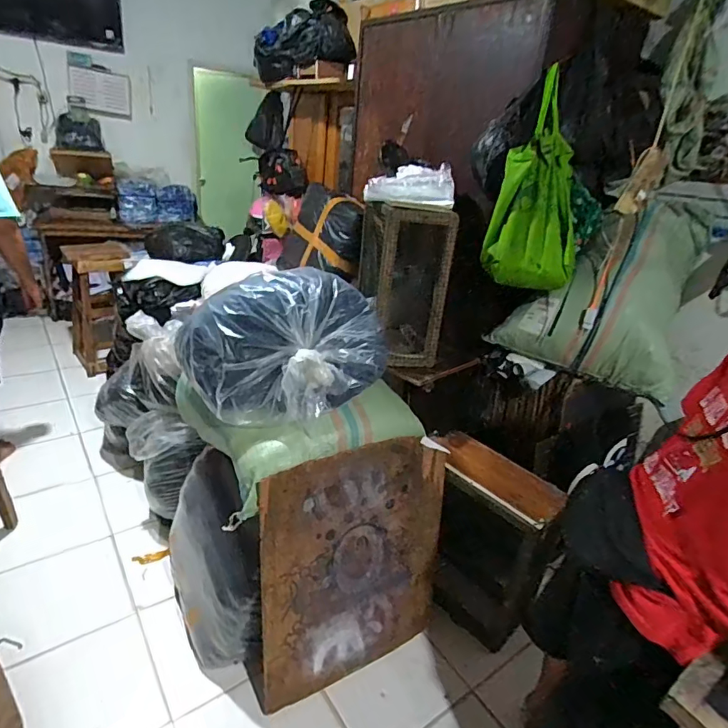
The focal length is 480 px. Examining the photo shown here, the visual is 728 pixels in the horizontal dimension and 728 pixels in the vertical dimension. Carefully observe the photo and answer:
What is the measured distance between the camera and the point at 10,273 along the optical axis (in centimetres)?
206.2

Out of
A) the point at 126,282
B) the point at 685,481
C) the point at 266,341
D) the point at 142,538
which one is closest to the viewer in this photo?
the point at 685,481

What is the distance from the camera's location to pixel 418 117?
2232 mm

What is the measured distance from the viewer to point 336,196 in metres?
2.410

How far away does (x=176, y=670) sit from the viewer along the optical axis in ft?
4.916

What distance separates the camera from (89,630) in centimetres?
158.9

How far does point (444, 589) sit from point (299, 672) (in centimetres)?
58.5

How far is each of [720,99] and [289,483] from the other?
8.386ft

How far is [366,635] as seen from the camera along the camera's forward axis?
4.966 feet

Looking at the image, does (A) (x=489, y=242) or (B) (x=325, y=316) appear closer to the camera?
(B) (x=325, y=316)

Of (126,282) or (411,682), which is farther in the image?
(126,282)

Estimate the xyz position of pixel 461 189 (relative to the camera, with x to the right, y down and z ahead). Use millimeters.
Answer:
(444, -798, 2192)

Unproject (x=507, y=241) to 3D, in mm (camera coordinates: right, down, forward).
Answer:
(504, -429, 1685)

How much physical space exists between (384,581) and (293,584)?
349 millimetres

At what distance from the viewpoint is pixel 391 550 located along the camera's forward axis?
148.9 centimetres

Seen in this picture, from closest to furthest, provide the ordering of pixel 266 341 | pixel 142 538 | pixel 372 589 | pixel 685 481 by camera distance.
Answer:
pixel 685 481
pixel 266 341
pixel 372 589
pixel 142 538

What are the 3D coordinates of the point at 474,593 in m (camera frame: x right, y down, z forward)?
(0.407, 0.848, 1.770)

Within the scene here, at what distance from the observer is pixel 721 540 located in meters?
0.717

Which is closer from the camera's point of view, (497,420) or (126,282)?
(497,420)

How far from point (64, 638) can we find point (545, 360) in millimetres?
1920

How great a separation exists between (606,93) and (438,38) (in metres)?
0.743

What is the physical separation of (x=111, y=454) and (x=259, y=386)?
1.589 metres

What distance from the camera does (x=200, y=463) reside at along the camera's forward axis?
165.8cm
